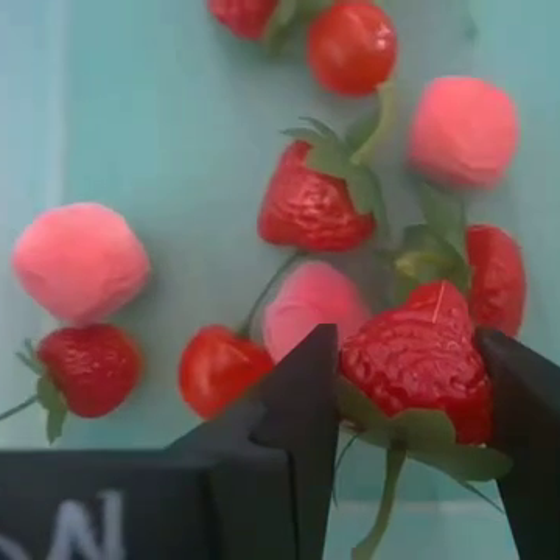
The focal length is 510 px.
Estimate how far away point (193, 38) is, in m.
0.151
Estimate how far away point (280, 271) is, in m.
0.148
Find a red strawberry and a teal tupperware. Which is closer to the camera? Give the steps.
Red strawberry: pixel (413, 364), depth: about 9.0 cm
Teal tupperware: pixel (42, 103), depth: about 14.8 cm
Comparison: 9.0 < 14.8
Answer: red strawberry
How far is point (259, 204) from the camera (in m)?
0.150
